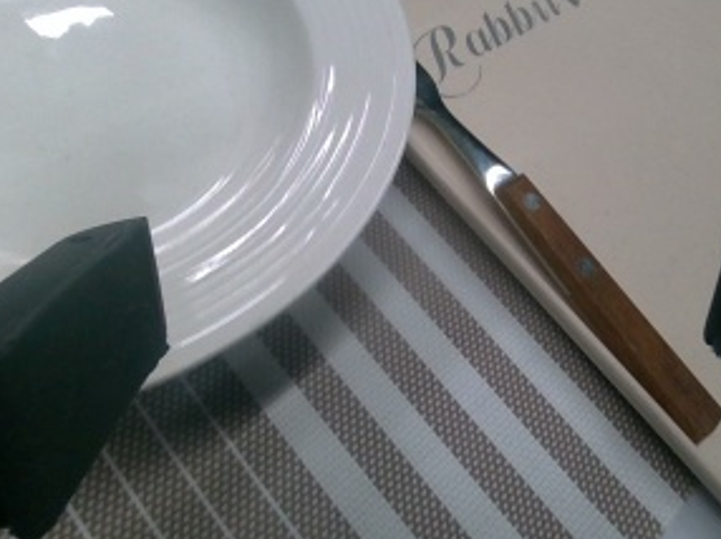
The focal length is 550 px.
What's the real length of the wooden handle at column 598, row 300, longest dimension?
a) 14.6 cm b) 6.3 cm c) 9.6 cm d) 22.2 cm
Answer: c
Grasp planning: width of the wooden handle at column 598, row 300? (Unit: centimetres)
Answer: 1.4 cm.
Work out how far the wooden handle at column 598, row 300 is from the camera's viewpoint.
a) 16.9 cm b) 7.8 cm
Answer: a
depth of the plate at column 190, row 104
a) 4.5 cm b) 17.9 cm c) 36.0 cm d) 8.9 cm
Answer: b
